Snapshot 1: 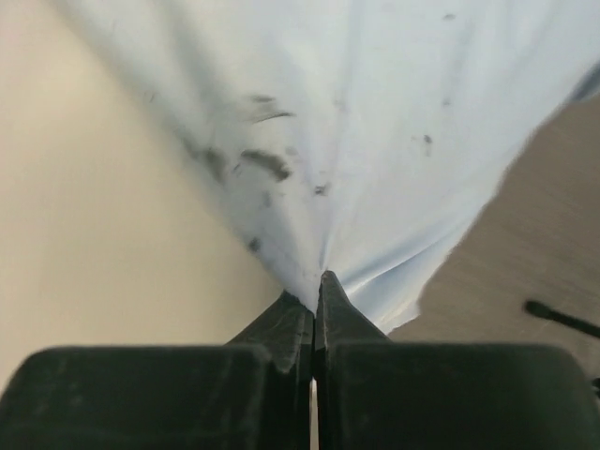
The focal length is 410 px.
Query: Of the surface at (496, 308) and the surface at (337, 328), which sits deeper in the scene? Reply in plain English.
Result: Of the two, the surface at (496, 308) and the surface at (337, 328), the farther is the surface at (496, 308).
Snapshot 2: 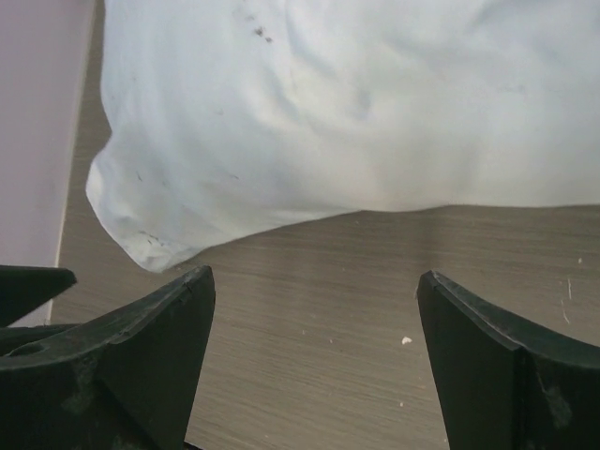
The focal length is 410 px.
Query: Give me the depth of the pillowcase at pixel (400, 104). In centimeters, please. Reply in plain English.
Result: The pillowcase at pixel (400, 104) has a depth from the camera of 25.0 cm.
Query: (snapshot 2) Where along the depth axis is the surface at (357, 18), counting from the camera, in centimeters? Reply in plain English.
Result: The distance from the camera to the surface at (357, 18) is 24.0 cm.
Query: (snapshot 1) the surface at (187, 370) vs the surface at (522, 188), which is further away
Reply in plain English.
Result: Between the surface at (187, 370) and the surface at (522, 188), the more distant from the lens is the surface at (522, 188).
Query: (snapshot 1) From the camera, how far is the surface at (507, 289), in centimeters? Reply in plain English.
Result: Relative to the camera, the surface at (507, 289) sits at a depth of 45.7 cm.
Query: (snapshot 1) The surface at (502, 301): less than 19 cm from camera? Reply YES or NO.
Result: NO
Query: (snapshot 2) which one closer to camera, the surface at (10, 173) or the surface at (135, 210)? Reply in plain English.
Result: Of the surface at (10, 173) and the surface at (135, 210), nearest the camera position is the surface at (135, 210).
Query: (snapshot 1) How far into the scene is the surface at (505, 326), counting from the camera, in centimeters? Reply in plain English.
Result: Seen from the camera, the surface at (505, 326) lies at a depth of 45.3 cm.
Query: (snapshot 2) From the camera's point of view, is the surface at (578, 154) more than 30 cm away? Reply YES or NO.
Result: NO
